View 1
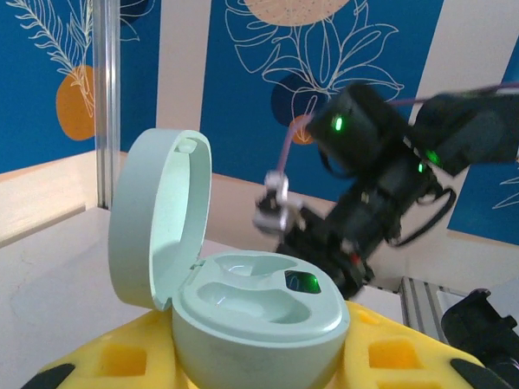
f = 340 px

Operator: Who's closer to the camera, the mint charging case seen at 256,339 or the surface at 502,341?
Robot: The mint charging case seen at 256,339.
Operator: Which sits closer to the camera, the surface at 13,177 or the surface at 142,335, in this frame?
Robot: The surface at 142,335.
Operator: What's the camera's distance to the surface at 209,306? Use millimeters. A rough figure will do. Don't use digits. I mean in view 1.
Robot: Seventy millimetres.
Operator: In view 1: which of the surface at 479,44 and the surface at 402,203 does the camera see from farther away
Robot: The surface at 479,44.
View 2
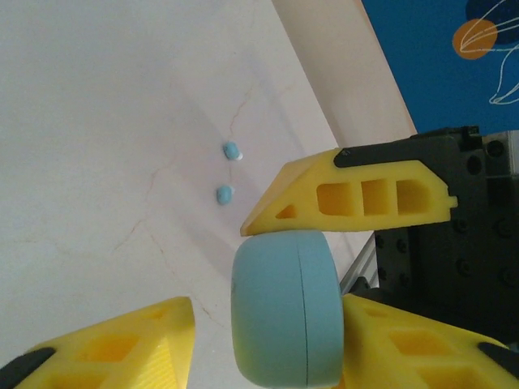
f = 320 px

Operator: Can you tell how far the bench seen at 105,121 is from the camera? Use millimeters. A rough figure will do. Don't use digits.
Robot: Two hundred ninety-seven millimetres.
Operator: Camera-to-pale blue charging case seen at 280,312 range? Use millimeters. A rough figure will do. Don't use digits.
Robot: Seventy-four millimetres.
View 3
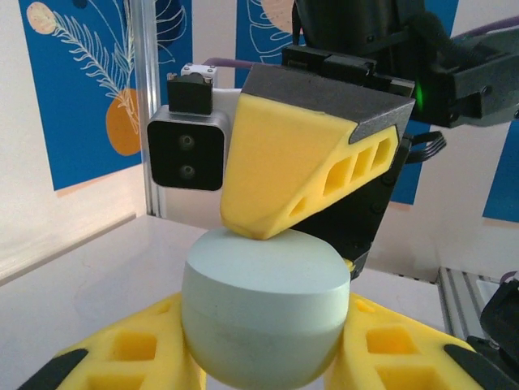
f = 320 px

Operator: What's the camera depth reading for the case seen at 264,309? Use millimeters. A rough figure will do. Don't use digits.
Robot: Sixty millimetres.
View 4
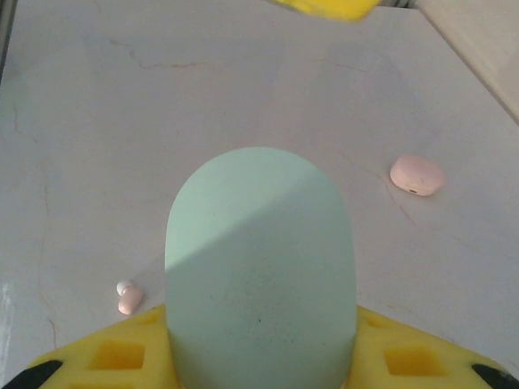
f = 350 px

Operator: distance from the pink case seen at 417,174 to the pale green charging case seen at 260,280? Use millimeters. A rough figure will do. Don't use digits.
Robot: Three hundred seventy-six millimetres.
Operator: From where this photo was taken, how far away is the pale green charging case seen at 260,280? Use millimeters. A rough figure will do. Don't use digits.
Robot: Seventy-one millimetres.
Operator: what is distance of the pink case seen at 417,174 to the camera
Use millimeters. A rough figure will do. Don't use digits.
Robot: Three hundred ninety-nine millimetres.
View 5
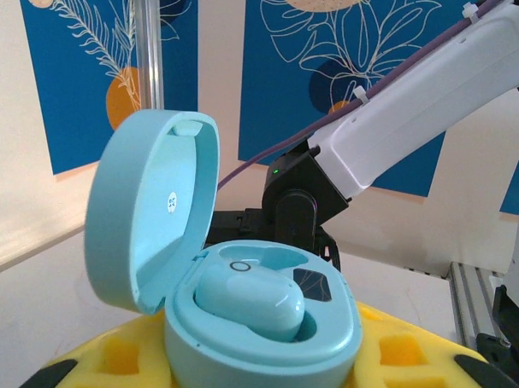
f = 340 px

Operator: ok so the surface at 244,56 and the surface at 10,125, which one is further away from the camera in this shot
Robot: The surface at 244,56.
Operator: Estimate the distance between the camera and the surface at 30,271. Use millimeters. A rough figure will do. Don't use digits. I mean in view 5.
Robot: Five hundred sixty-two millimetres.
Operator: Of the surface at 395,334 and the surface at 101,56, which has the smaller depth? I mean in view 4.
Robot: The surface at 395,334.
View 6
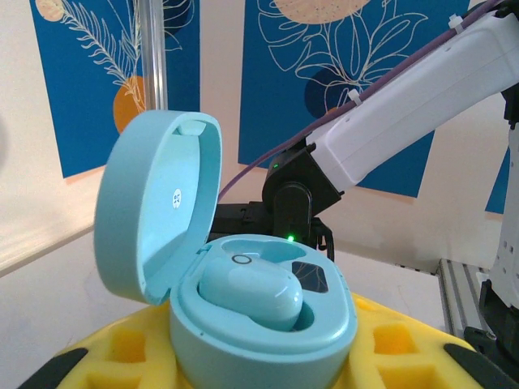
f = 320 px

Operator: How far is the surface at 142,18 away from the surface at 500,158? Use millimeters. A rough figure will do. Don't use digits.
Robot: Eight hundred nine millimetres.
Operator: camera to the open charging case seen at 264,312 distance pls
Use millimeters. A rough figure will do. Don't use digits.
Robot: Sixty millimetres.
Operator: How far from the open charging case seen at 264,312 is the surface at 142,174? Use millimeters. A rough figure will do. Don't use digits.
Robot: Thirty-four millimetres.
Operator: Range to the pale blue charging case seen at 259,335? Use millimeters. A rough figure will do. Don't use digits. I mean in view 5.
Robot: Seventy millimetres.
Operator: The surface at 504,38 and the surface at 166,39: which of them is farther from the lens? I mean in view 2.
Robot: The surface at 504,38.
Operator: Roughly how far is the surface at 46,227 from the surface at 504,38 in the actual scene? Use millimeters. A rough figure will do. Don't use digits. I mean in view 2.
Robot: Six hundred sixty-eight millimetres.
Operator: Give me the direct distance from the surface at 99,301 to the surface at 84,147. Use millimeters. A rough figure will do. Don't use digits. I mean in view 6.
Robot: Three hundred thirty-six millimetres.
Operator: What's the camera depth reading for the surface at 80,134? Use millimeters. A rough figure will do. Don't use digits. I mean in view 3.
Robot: Six hundred sixty-four millimetres.
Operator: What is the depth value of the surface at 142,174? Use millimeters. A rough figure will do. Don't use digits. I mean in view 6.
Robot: Fifty-eight millimetres.
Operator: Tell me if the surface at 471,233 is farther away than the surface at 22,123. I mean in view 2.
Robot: No.
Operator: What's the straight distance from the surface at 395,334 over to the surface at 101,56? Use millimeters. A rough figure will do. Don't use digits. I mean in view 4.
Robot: Four hundred eighty millimetres.
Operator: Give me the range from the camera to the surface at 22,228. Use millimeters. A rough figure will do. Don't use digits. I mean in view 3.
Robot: Five hundred eighty-four millimetres.
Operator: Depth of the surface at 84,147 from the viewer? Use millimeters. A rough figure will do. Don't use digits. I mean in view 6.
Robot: Six hundred seventy millimetres.
